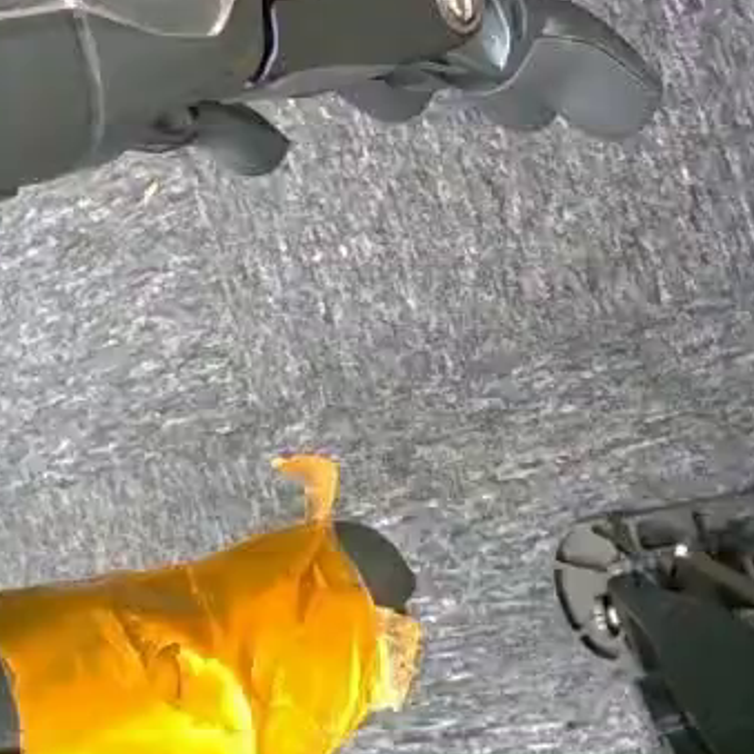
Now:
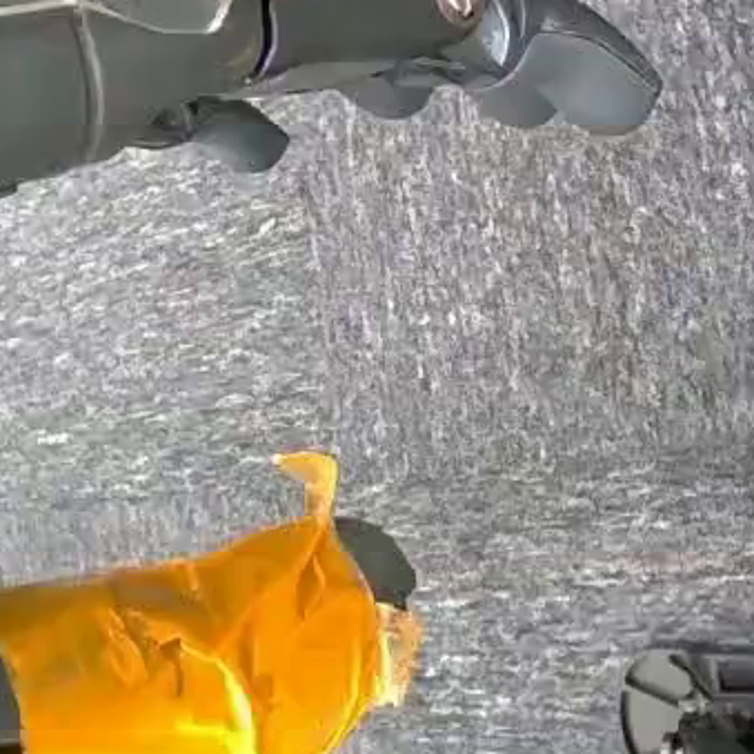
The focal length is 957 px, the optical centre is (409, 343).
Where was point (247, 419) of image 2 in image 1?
[163, 383]
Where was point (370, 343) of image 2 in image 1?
[269, 288]
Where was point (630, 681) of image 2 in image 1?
[560, 558]
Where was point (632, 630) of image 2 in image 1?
[557, 512]
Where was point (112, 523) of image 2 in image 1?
[46, 511]
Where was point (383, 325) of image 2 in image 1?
[279, 269]
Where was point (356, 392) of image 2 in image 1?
[264, 338]
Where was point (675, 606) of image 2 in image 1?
[591, 481]
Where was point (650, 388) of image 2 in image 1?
[538, 282]
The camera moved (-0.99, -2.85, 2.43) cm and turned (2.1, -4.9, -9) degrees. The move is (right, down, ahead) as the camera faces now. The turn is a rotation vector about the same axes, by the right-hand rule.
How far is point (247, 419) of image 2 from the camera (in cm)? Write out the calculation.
Match in image 1: (163, 383)
Lens distortion: small
With the camera's turn undone = (163, 383) rotated by (-2.1, 4.9, 9) degrees = (242, 385)
Disparity in y = 385 − 419 = -34 px
Pixels from centre = 385 − 343 = 42 px
Depth = (focal length × move down − pixels from centre × move ahead) / disparity = (957 × (-2.85) − 42 × 2.43) / (-34) = (-2727.45 − 102.06) / (-34) = -2829.51 / (-34) = 83.2 cm
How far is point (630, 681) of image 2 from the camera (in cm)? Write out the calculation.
Match in image 1: (560, 558)
Lens distortion: small
With the camera's turn undone = (560, 558) rotated by (-2.1, 4.9, 9) degrees = (607, 627)
Disparity in y = 627 − 681 = -54 px
Pixels from centre = 627 − 343 = 284 px
Depth = (focal length × move down − pixels from centre × move ahead) / disparity = (957 × (-2.85) − 284 × 2.43) / (-54) = (-2727.45 − 690.12) / (-54) = -3417.57 / (-54) = 63.3 cm
